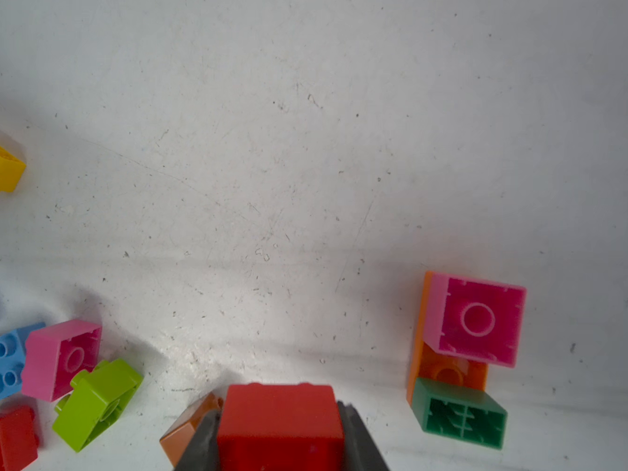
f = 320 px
> Please report the distance between the lens and the surface at 325,359.
a. 0.048 meters b. 0.173 meters c. 0.112 meters d. 0.073 meters
b.
> Please report the distance between the lens and the surface at 233,137.
a. 0.107 meters b. 0.180 meters
b.
> Please report the distance between the lens and the surface at 75,330.
a. 0.162 meters b. 0.689 meters c. 0.262 meters d. 0.425 meters
a.
> Please report the distance between the lens and the surface at 481,288.
a. 0.143 meters b. 0.075 meters c. 0.039 meters
a.
